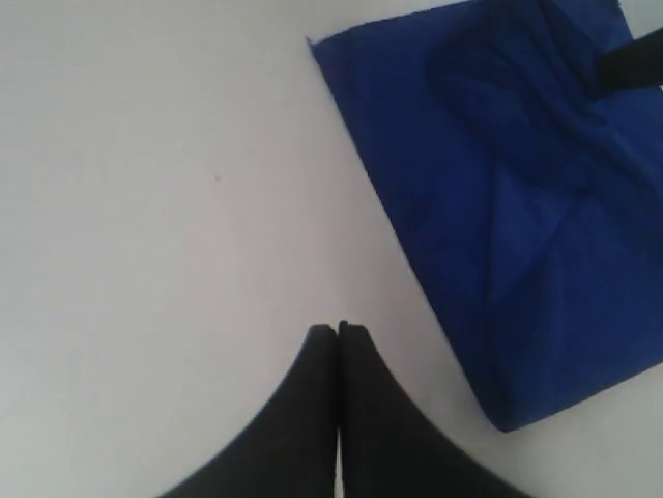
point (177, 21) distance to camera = 38.6cm
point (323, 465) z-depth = 6.7cm
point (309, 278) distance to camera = 33.9cm
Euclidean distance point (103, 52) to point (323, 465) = 37.3cm
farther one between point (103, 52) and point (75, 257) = point (103, 52)
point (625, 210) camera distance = 40.3cm
